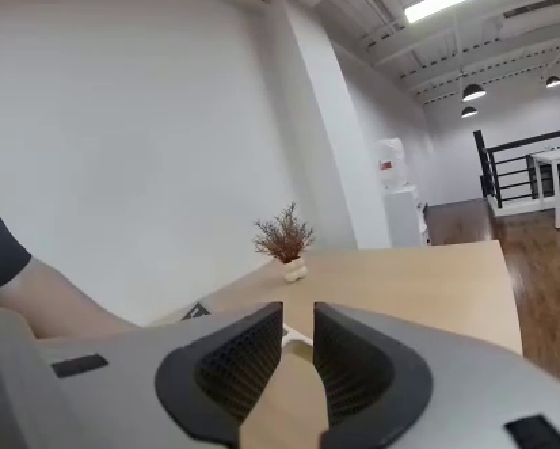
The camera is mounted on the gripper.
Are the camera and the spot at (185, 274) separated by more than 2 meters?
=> Nope.
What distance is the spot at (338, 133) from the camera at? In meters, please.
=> The camera is 1.21 meters from the spot at (338, 133).
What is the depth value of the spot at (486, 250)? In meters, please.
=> 0.47 meters from the camera.
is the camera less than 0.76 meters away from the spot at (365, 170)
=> Nope.
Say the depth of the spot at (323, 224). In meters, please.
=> Maybe 1.38 meters.
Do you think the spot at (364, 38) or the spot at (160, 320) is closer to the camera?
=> The spot at (160, 320), I think.
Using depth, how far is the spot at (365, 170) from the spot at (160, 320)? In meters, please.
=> Straight line: 1.52 meters.
